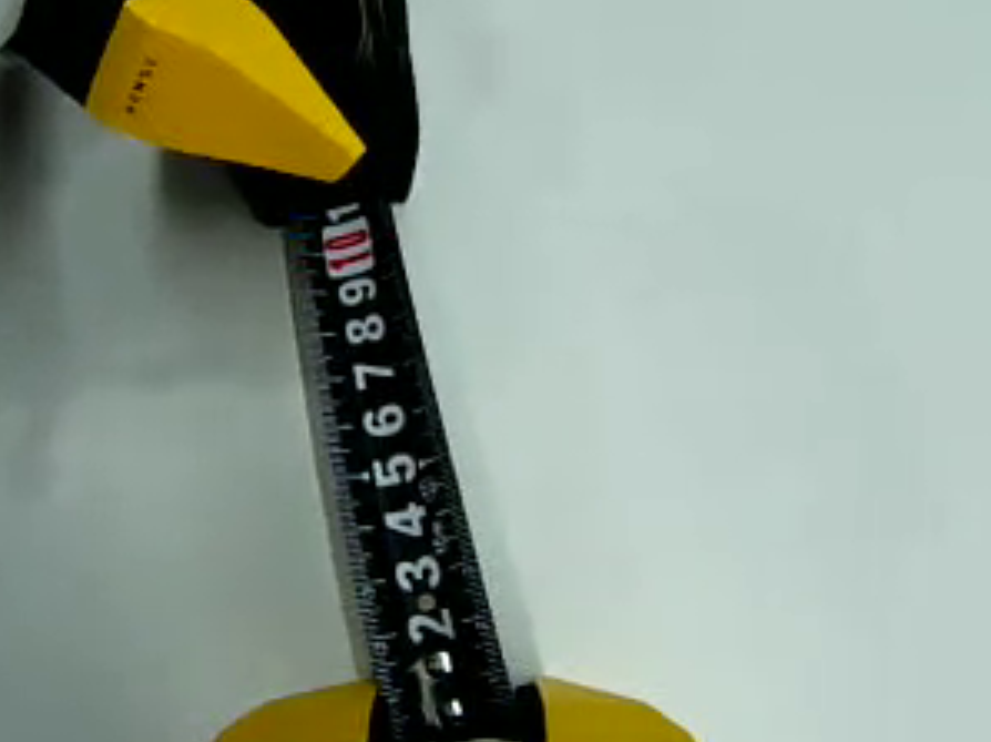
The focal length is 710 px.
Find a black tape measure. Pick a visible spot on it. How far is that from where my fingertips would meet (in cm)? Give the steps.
Where the fingertips would meet: pixel (477, 656), depth ~ 12.5 cm
Black tape measure: pixel (394, 500), depth ~ 11.8 cm
Ahead = object depth - fingertip depth = 11.8 - 12.5 = -0.7 cm
Right of the fingertips ~ -1.5 cm
Down from the fingertips ~ -3.3 cm
Straight-line distance = sqrt(ahead**2 + right**2 + down**2) = sqrt((-0.7)**2 + (-1.5)**2 + (-3.3)**2) = 3.7 cm
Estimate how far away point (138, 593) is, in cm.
13.0
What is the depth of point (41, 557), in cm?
13.2
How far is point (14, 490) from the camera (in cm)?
13.8
